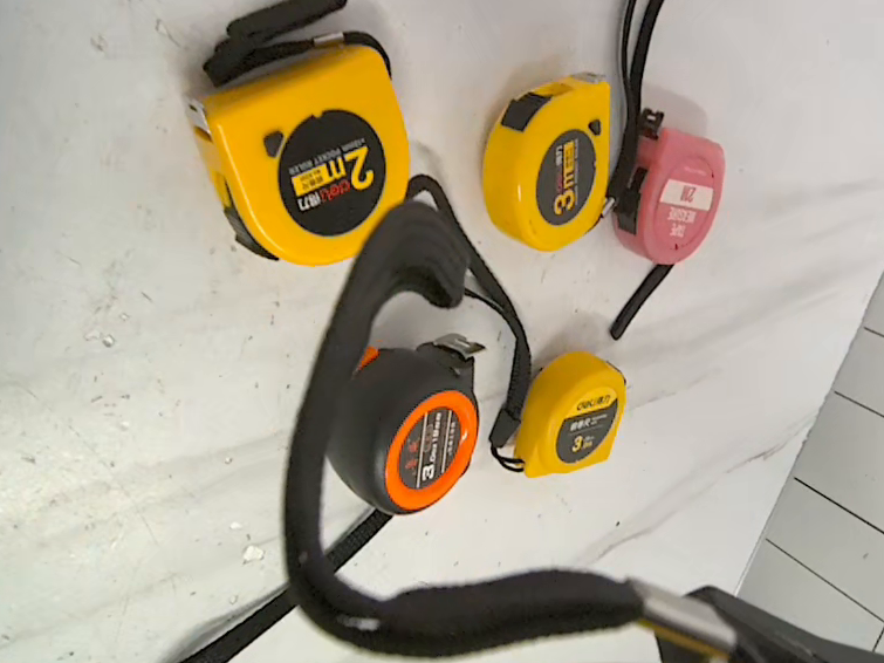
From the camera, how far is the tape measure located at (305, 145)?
0.227 m
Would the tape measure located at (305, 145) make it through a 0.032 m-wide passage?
nope
